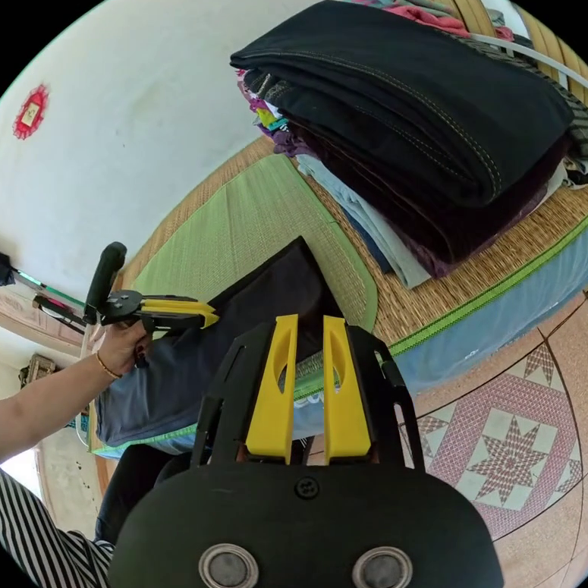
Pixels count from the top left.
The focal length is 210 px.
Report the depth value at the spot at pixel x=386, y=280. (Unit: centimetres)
Depth: 29.0 cm.

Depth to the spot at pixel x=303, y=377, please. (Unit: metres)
That's 0.284 m.

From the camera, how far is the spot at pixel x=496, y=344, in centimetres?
Maybe 23.9 cm.

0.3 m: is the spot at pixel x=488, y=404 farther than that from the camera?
yes

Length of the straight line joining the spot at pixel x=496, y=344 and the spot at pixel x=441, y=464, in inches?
I get 25.9 in.

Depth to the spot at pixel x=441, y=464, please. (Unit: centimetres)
Looks like 50.7 cm.

